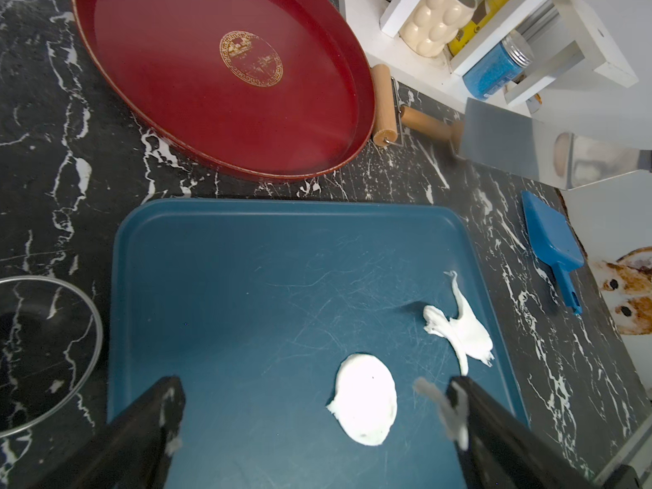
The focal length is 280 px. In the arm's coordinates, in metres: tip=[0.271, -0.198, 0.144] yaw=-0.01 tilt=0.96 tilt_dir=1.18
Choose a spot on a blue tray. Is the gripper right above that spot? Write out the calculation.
Blue tray: pixel (254, 289)
Where the gripper would land: (234, 374)
Gap right in the image ≈ 0.009 m
Gap up in the image ≈ 0.058 m
Image right, in the arm's axes = (cos(yaw), sin(yaw)) = (cos(-0.01), sin(-0.01)) = (1.000, -0.010)
Image up, in the arm's axes = (-sin(yaw), cos(yaw)) = (0.010, 1.000)
Move = gap right × image right + gap up × image up = 0.009 × (1.000, -0.010) + 0.058 × (0.010, 1.000) = (0.010, 0.058) m
Target = tip + move = (0.271, -0.198) + (0.010, 0.058) = (0.281, -0.140) m
Distance to move = √(0.010² + 0.058²) = 0.059 m
Lined up (within 0.02 m)? 0.059 ≥ 0.02, so no
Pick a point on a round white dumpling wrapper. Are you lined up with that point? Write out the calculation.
Round white dumpling wrapper: pixel (363, 406)
Where the gripper would land: (234, 374)
Gap right in the image ≈ 0.105 m
Gap up in the image ≈ -0.024 m
Image right, in the arm's axes = (cos(yaw), sin(yaw)) = (cos(-0.01), sin(-0.01)) = (1.000, -0.010)
Image up, in the arm's axes = (-sin(yaw), cos(yaw)) = (0.010, 1.000)
Move = gap right × image right + gap up × image up = 0.105 × (1.000, -0.010) + (-0.024) × (0.010, 1.000) = (0.105, -0.025) m
Target = tip + move = (0.271, -0.198) + (0.105, -0.025) = (0.376, -0.223) m
Distance to move = √(0.105² + (-0.025)²) = 0.108 m
Lined up (within 0.02 m)? 0.108 ≥ 0.02, so no
